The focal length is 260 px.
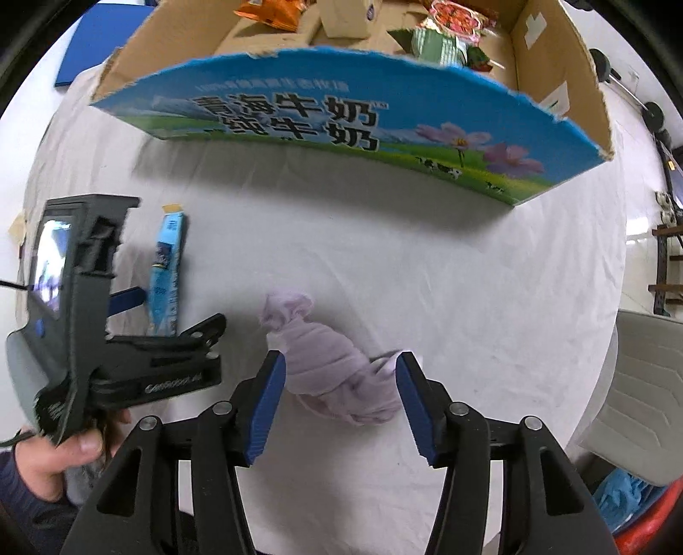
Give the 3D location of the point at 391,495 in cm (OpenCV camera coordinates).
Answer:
(4.6, 18.3, 17.6)

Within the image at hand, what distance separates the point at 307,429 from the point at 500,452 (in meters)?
0.155

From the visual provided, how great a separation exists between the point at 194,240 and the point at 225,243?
32 millimetres

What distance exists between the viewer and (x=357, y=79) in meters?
0.087

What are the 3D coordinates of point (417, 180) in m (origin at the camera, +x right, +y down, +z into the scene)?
(0.054, -0.074, 0.166)

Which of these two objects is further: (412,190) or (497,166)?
(412,190)

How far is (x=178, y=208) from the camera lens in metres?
0.192

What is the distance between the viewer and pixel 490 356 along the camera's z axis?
16.3 cm

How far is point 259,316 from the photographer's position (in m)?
0.183

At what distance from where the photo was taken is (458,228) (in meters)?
0.164

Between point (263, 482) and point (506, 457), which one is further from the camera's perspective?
point (263, 482)

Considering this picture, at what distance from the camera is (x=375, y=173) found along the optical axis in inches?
6.70

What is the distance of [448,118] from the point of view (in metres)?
0.095

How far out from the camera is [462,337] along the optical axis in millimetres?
166

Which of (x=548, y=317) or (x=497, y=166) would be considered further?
(x=548, y=317)

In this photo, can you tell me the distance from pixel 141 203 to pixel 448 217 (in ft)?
0.927

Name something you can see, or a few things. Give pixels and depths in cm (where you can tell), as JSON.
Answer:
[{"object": "grey chair", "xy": [640, 397]}, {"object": "open cardboard milk carton", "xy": [342, 123], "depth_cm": 13.0}]

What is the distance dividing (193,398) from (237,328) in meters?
0.090
